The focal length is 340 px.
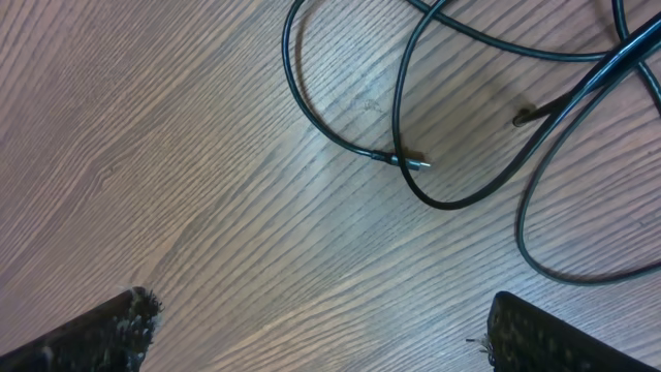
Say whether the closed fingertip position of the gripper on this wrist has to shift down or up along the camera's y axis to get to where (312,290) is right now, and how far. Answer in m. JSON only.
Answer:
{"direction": "down", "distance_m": 0.060}

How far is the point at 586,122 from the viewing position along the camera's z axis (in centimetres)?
22.3

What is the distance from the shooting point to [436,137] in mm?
244

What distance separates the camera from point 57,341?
0.063 meters

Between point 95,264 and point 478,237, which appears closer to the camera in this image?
point 478,237

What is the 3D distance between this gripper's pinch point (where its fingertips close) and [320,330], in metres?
0.234

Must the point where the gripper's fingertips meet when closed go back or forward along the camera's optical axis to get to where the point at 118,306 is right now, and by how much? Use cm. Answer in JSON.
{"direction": "back", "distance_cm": 1.7}

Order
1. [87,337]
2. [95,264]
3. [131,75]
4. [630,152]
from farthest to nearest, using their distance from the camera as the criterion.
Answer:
[95,264] → [131,75] → [630,152] → [87,337]

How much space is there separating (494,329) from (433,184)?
16.8 centimetres

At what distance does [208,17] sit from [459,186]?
0.229 m

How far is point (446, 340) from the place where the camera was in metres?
0.284

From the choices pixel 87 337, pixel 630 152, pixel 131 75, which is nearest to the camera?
pixel 87 337

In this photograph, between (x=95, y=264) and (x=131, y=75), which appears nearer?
(x=131, y=75)

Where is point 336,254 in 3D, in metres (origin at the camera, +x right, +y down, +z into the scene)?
(0.007, 0.060, 0.284)

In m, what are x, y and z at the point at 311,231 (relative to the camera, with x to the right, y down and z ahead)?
(-0.014, 0.040, 0.283)

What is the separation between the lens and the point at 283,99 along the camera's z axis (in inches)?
10.18

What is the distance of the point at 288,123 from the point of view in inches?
10.35

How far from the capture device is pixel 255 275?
1.001ft

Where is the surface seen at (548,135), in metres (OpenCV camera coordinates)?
(0.152, -0.033, 0.229)

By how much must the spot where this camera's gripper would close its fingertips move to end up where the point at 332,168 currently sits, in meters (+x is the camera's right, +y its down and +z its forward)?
(0.004, -0.047, 0.171)

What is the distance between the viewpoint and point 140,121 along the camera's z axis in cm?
28.8

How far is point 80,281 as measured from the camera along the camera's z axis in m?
0.351

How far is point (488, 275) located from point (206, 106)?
0.263 meters

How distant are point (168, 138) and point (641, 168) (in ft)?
1.163

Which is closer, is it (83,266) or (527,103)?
(527,103)

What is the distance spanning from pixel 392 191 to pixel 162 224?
21.3 centimetres

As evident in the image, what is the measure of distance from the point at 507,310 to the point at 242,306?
10.91 inches
